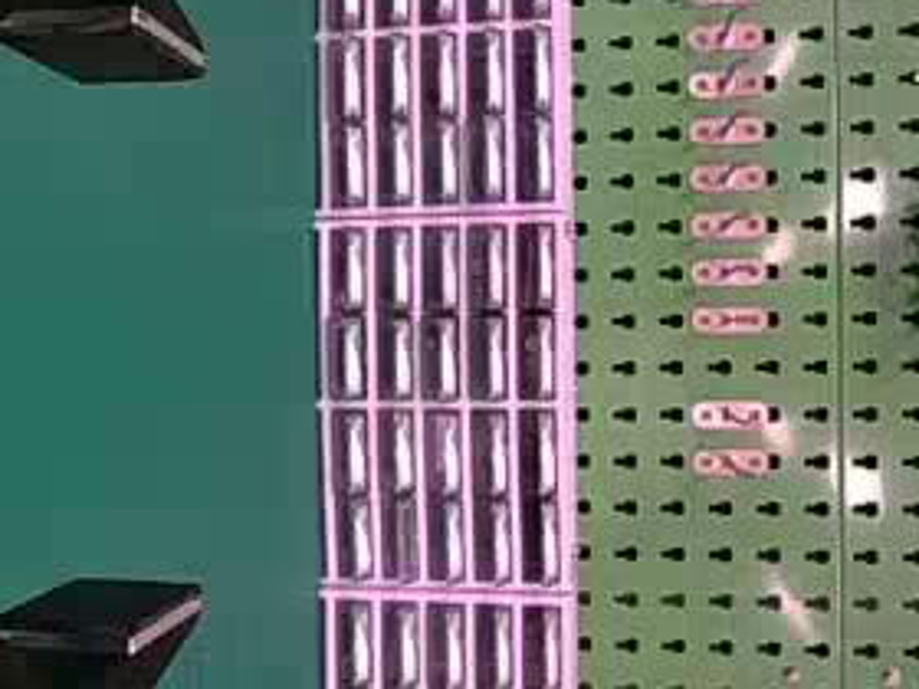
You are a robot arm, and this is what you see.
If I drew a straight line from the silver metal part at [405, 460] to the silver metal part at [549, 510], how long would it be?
13.4 cm
